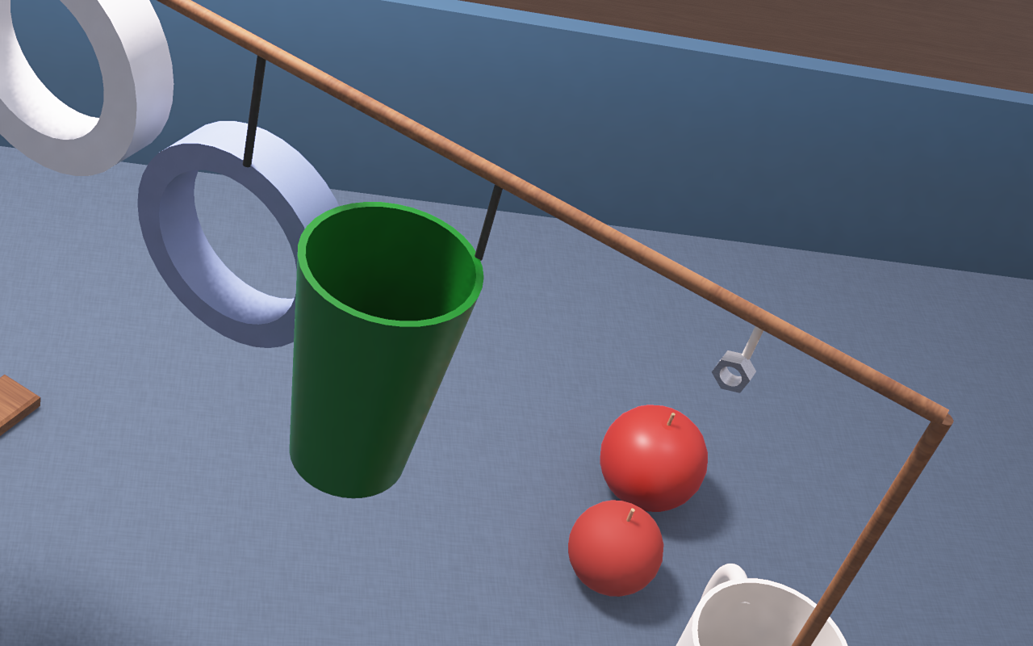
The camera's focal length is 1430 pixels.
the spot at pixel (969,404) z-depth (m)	1.141
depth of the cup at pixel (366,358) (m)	0.530
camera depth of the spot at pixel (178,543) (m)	0.864
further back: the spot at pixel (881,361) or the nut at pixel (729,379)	spot at pixel (881,361)
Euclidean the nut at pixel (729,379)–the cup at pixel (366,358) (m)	0.134
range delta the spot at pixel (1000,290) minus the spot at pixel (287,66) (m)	0.719
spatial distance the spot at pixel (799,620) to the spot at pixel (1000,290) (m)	0.572
